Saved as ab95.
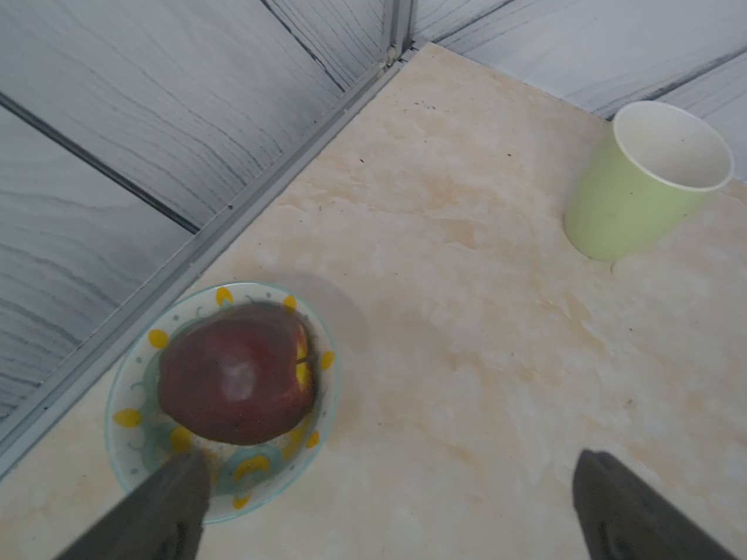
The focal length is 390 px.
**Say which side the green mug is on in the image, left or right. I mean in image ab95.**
right

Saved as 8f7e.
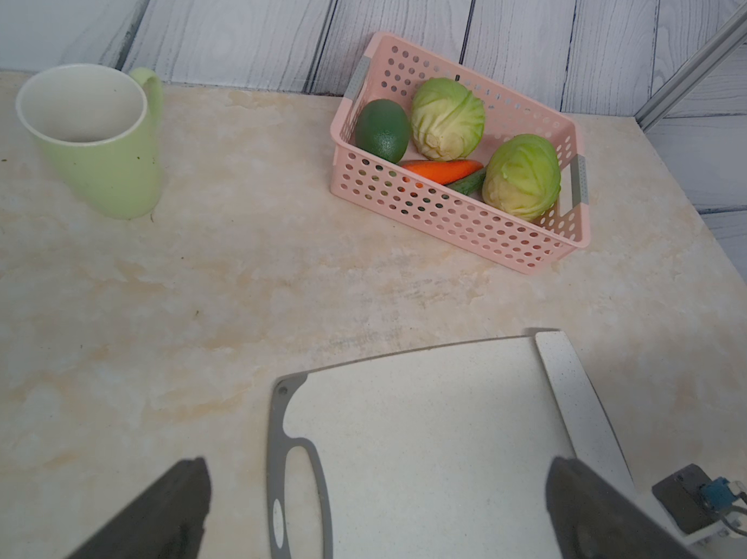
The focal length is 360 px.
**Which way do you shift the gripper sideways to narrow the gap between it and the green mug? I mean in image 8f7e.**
left

